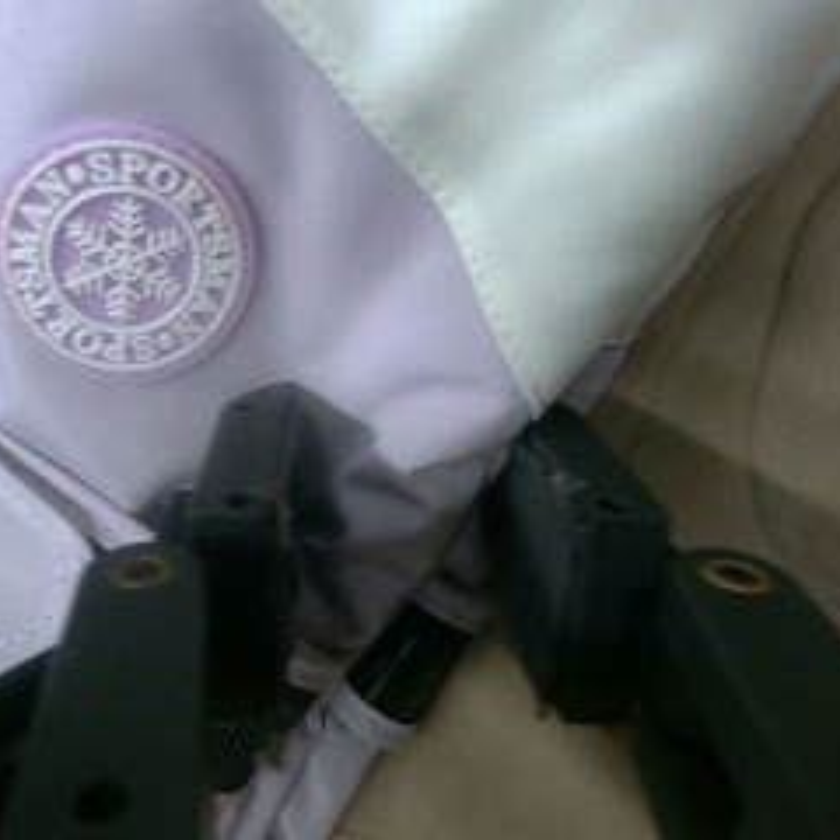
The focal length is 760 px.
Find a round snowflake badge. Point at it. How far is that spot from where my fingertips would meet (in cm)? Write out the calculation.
Where the fingertips would meet: pixel (377, 463), depth ≈ 11.2 cm
Round snowflake badge: pixel (124, 232), depth ≈ 8.8 cm
Forward = object depth - fingertip depth = 8.8 - 11.2 = -2.4 cm
Right of the fingertips ≈ -3.1 cm
Down from the fingertips ≈ -2.8 cm
Straight-line distance = sqrt(forward^2 + right^2 + down^2) = sqrt((-2.4)^2 + (-3.1)^2 + (-2.8)^2) = 4.8 cm
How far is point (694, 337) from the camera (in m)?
0.114
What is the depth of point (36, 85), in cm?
8.4
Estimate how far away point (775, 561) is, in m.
0.104
